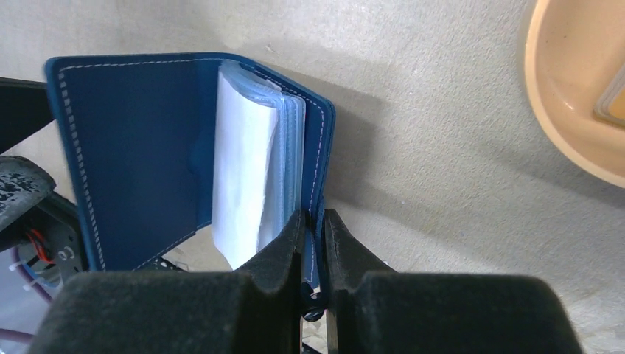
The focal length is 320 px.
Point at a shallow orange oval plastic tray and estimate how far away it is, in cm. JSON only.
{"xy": [571, 58], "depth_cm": 10.6}
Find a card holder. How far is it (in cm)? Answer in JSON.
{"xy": [133, 102], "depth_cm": 12.7}
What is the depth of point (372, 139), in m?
0.15
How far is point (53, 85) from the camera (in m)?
0.11
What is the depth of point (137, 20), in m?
0.18
